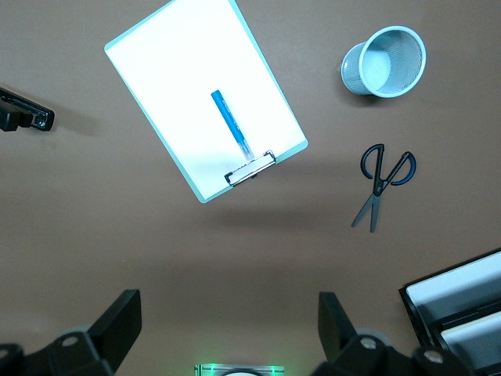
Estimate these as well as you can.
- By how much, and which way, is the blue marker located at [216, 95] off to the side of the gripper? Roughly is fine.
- Compared with the fingertips, the blue marker located at [216, 95] sits off to the side by 2 inches left.
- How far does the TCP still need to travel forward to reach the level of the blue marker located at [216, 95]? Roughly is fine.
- Counting only the direction the gripper points, the blue marker located at [216, 95] is ahead of the jaw tips by 14 inches.
